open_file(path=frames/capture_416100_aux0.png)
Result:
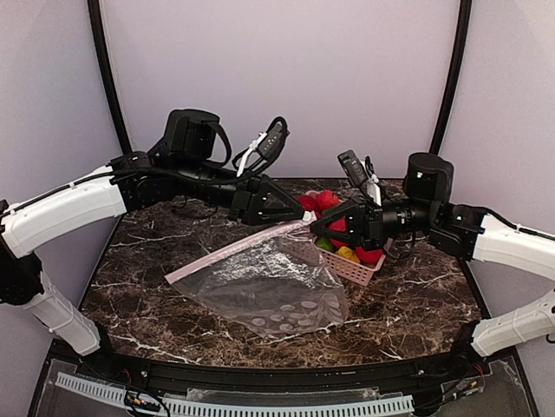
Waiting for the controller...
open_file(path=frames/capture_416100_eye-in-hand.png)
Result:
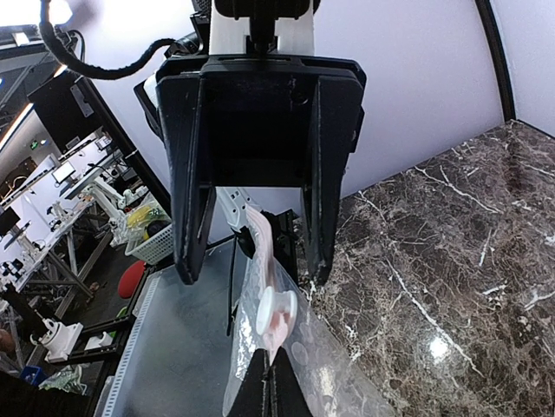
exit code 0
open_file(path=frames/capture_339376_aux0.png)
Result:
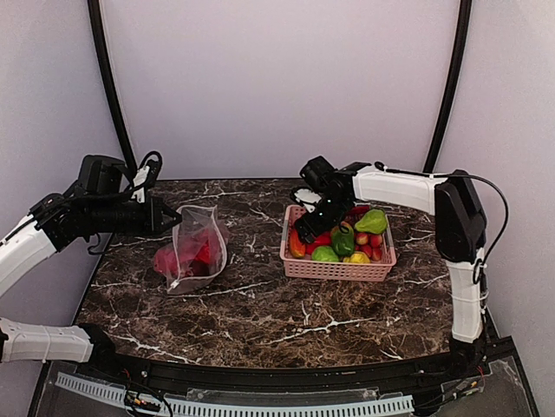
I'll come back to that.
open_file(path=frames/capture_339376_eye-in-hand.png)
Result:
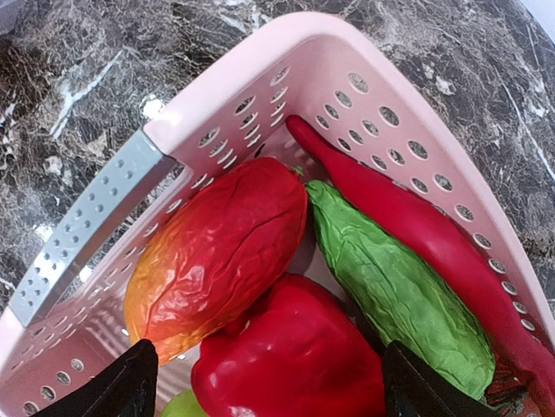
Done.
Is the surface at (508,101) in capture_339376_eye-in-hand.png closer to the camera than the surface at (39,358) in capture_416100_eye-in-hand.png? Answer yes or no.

yes

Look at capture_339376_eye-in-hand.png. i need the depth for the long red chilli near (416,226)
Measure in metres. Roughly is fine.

0.10m

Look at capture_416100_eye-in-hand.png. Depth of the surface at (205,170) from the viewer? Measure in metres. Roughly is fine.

0.13m

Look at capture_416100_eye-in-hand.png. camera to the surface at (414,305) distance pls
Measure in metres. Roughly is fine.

0.41m

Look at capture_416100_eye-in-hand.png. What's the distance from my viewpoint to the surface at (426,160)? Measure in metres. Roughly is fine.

0.69m

